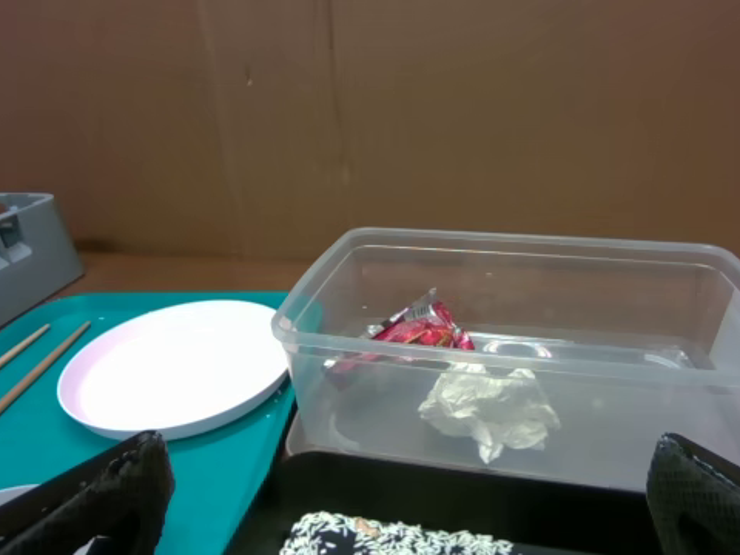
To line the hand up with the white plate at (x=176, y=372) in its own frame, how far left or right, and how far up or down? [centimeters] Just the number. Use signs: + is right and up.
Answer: (-20, -18)
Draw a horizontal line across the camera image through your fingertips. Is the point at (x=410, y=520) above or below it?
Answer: below
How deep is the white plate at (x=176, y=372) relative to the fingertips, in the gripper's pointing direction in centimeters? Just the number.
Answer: 28
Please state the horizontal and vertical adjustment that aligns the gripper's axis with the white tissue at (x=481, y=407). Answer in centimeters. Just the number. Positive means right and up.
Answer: (+4, -12)
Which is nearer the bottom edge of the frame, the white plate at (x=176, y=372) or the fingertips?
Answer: the fingertips
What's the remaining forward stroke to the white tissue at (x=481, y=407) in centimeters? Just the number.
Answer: 17
